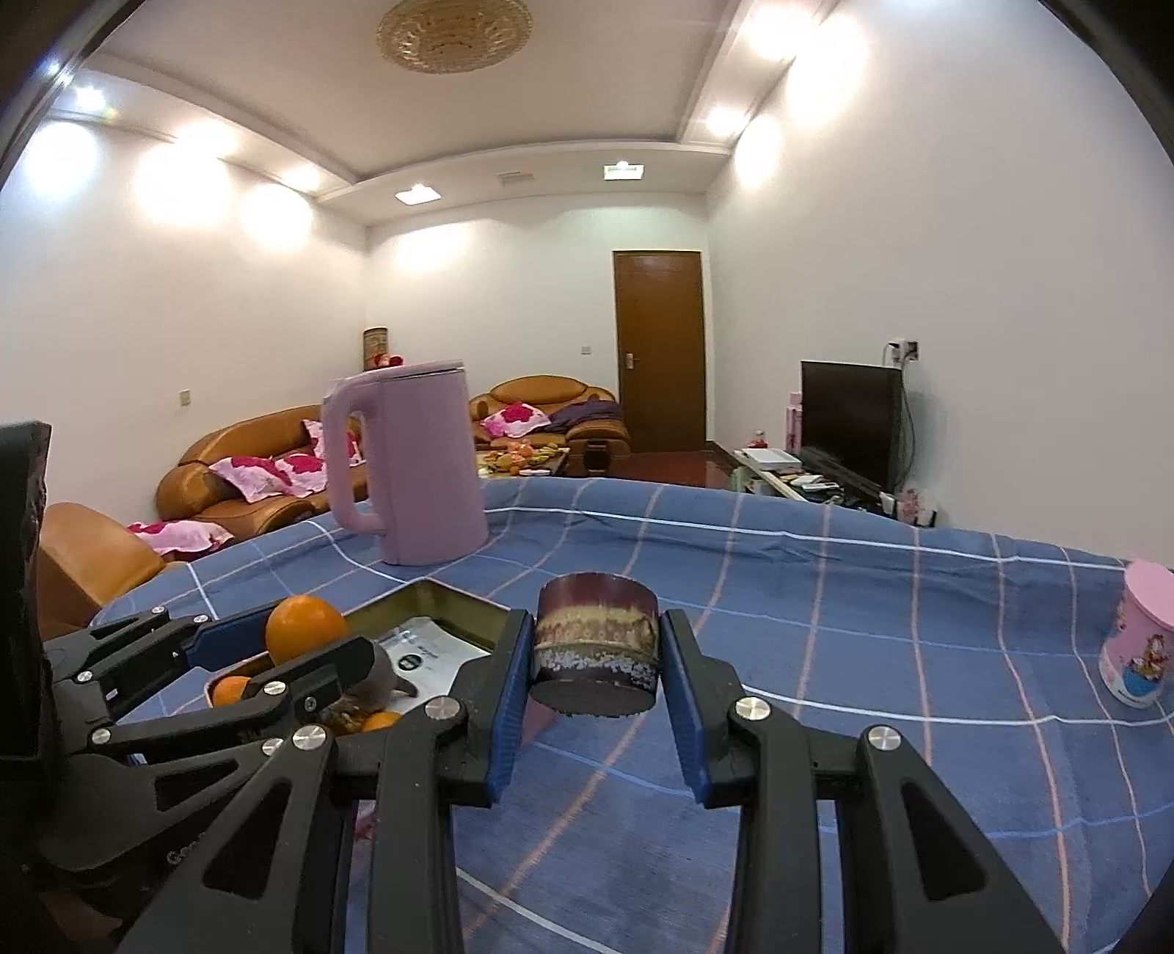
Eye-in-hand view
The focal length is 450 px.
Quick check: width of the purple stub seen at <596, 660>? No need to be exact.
About 3 centimetres across.
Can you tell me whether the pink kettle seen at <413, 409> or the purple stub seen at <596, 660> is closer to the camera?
Pretty sure it's the purple stub.
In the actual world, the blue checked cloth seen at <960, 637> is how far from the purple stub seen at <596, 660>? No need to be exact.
Straight line: 34 centimetres.
